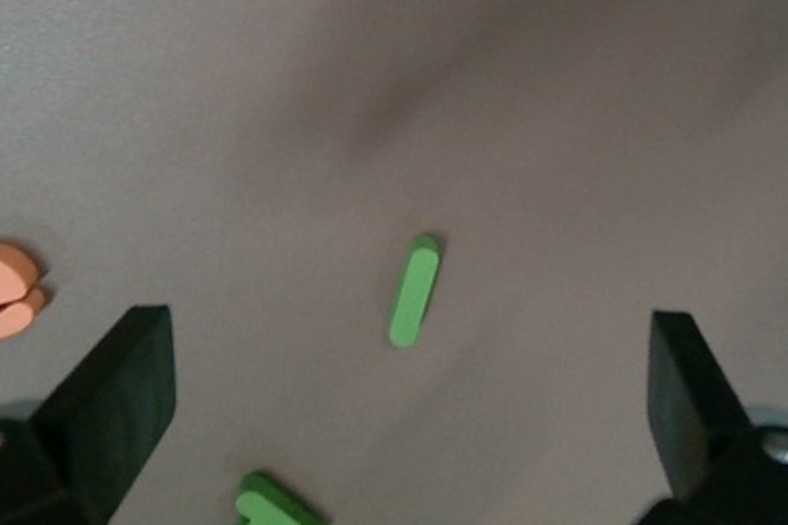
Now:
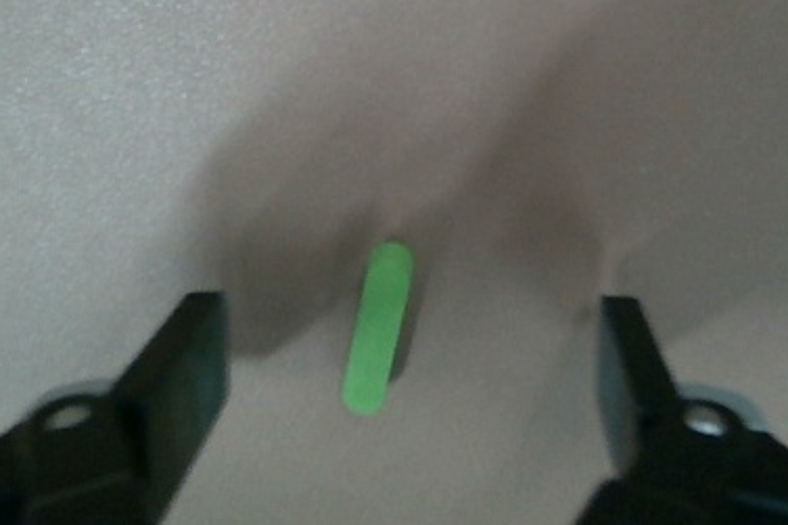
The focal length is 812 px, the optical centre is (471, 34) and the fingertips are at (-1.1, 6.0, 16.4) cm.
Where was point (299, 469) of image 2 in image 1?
[353, 383]
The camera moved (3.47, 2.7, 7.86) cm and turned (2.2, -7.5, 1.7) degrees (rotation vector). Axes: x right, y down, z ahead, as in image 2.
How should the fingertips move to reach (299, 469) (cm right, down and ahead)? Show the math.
In image 1: (353, 383)
Lens distortion: small
Without the rotation = (353, 383) rotated by (-2.2, 7.5, -1.7) degrees = (470, 419)
Shift in x = 470 - 299 = 171 px
Pixels from centre = 470 - 471 = -1 px
Depth = (focal length * move right - pixels from centre * move ahead) / shift = (812 * 3.47 - (-1) * 7.86) / 171 = (2817.64 - (-7.86)) / 171 = 2825.5 / 171 = 16.5 cm
Right of the camera = (x - centre x) * depth / focal length = (299 - 471) * 16.5 / 812 = -3.5 cm
Down from the camera = (y - centre y) * depth / focal length = (469 - 34) * 16.5 / 812 = 8.8 cm
From the fingertips = (right, down, depth) - fingertips = (-3.5, 8.8, 16.5) - (-1.1, 6.0, 16.4) = (-2.4, 2.8, 0.1) cm
Between the fingers? no
